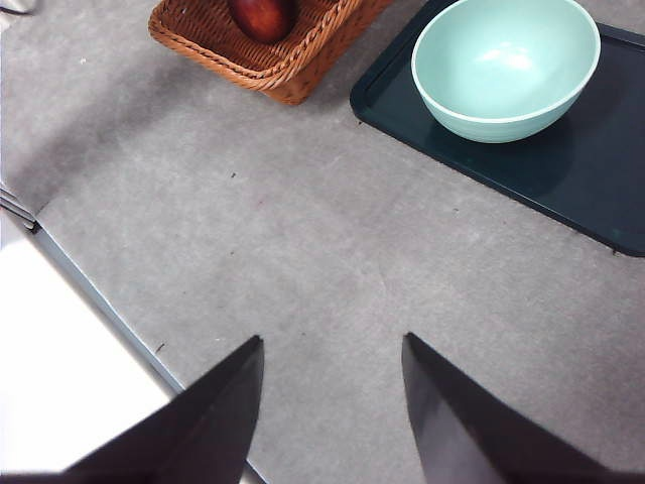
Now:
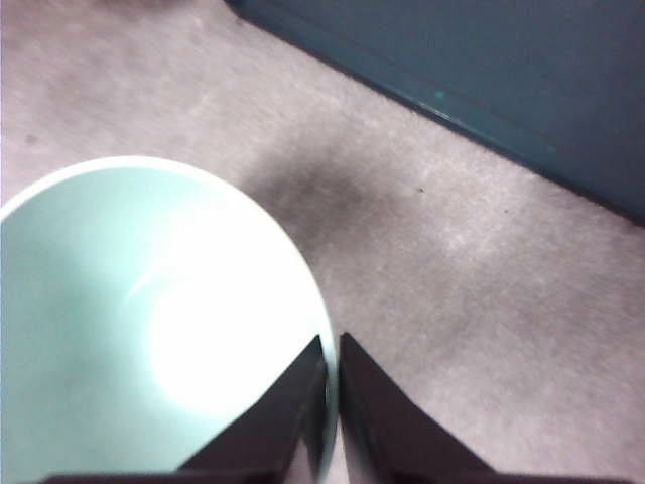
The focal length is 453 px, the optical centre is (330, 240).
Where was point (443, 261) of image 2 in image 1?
[465, 246]
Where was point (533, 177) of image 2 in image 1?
[519, 205]
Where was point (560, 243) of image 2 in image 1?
[533, 239]
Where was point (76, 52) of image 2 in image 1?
[266, 132]
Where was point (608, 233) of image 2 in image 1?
[560, 235]
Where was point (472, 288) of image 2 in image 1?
[480, 261]
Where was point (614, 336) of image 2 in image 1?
[562, 289]
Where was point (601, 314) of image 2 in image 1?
[555, 277]
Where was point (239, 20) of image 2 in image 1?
[360, 121]
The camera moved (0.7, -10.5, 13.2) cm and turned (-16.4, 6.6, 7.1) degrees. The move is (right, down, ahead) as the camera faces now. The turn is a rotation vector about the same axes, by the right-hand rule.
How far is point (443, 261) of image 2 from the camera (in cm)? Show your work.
Match in image 1: (465, 246)
Lens distortion: small
Without the rotation = (465, 246) rotated by (16.4, -6.6, -7.1) degrees = (406, 101)
Parallax in y = 101 − 261 = -160 px
Pixels from centre = 101 − 240 = -139 px
Depth = (focal length × move down − pixels from centre × move ahead) / parallax = (453 × (-10.5) − (-139) × 13.2) / (-160) = (-4756.5 − (-1834.8)) / (-160) = -2921.7 / (-160) = 18.3 cm
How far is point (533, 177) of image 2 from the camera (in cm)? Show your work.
Match in image 1: (519, 205)
Lens distortion: small
Without the rotation = (519, 205) rotated by (16.4, -6.6, -7.1) degrees = (457, 51)
Parallax in y = 51 − 177 = -126 px
Pixels from centre = 51 − 240 = -189 px
Depth = (focal length × move down − pixels from centre × move ahead) / parallax = (453 × (-10.5) − (-189) × 13.2) / (-126) = (-4756.5 − (-2494.8)) / (-126) = -2261.7 / (-126) = 17.9 cm
